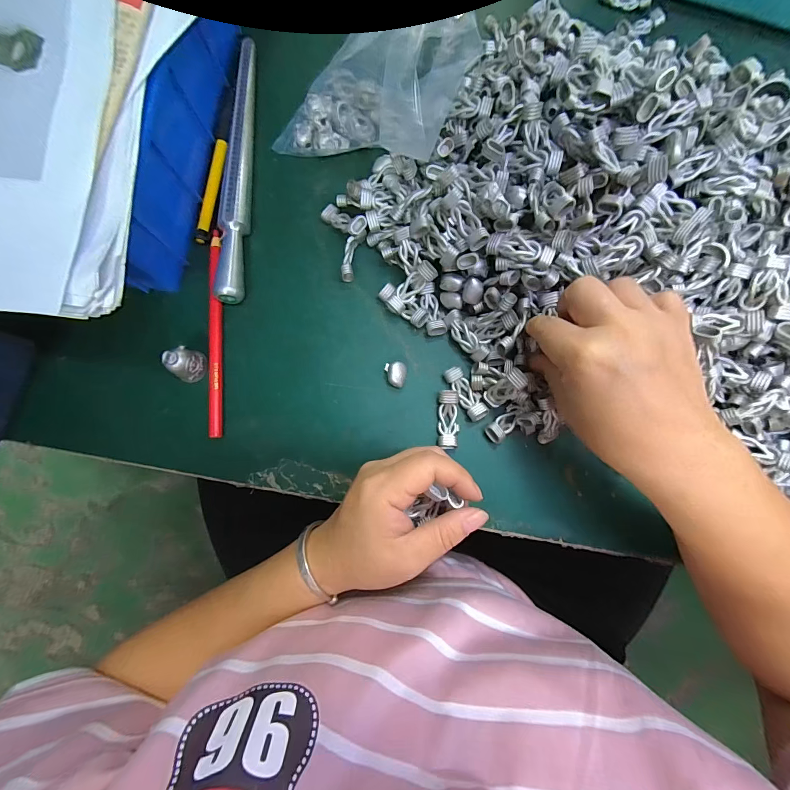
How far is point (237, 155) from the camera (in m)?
0.281
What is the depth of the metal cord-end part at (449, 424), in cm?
27.8
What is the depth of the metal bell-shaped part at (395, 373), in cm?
28.1
